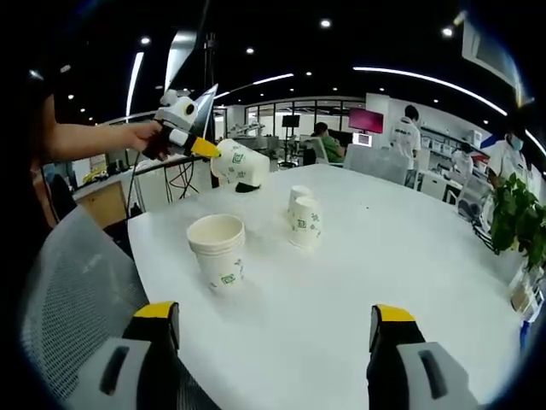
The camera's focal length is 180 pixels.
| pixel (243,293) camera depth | 24.4 cm |
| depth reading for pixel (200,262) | 20.5 cm |
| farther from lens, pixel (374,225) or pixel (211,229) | pixel (374,225) |
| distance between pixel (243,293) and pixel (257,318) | 4.8 cm |
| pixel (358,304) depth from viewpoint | 22.0 cm |
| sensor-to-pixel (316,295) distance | 24.2 cm |
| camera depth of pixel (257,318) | 20.7 cm |
